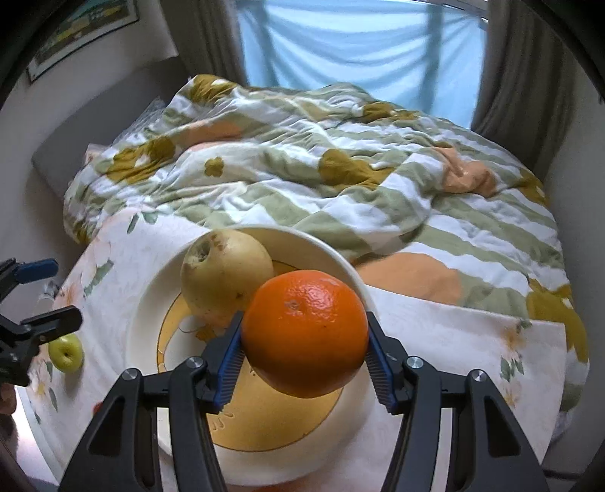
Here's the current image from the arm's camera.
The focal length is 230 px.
Is it the case that the pear seen at (226, 278) lies farther from the camera than the quilt seen at (340, 170)? Answer in JSON. Answer: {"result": false}
Is it the case that the plate seen at (151, 303) lies farther from the camera than the spot at (253, 325)? Answer in JSON. Answer: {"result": true}
Is it the case that the spot at (157, 223) lies farther from the camera than the spot at (133, 108)? Answer in JSON. Answer: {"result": false}
Is it the case that the spot at (343, 319) lies farther from the camera than the spot at (313, 401)? Answer in JSON. Answer: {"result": false}
Is it the case that the spot at (387, 230) lies farther from the camera than the spot at (456, 195)? Answer in JSON. Answer: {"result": false}
